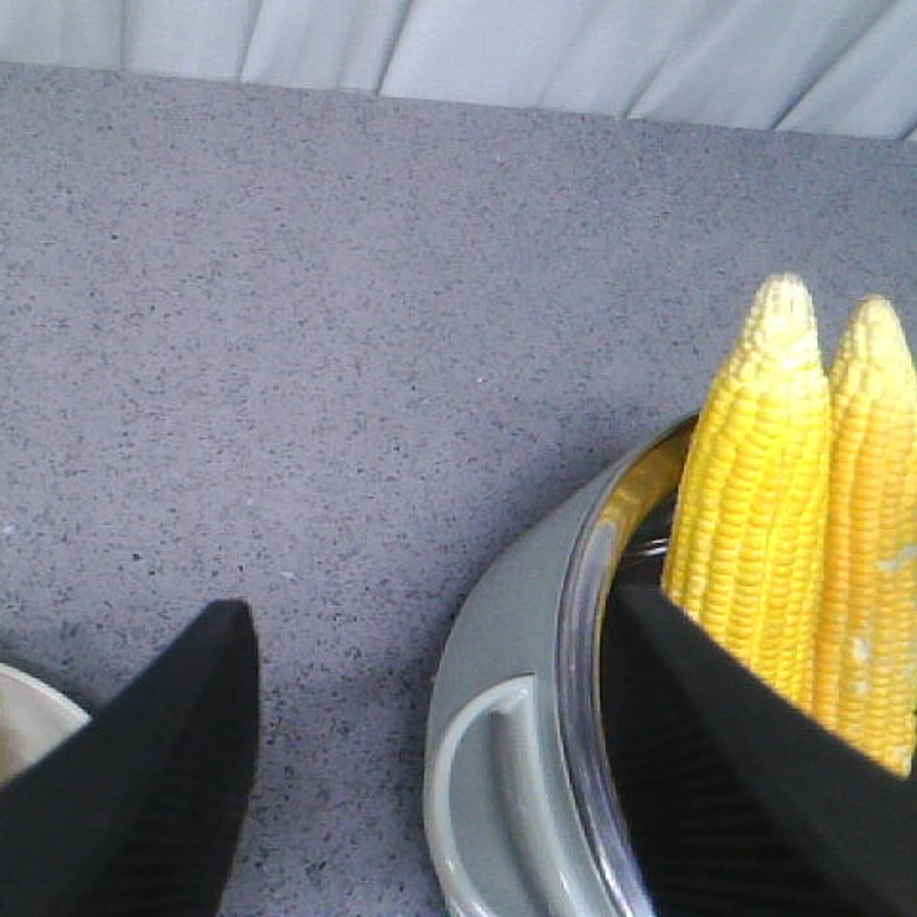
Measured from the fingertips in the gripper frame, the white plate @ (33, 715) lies 13.0 cm to the left, 13.7 cm down and 16.2 cm forward.
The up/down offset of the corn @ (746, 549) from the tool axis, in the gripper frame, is 7.5 cm down.
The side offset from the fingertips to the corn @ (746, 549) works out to 10.2 cm to the right.
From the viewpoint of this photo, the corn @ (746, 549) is 29.8 cm away.
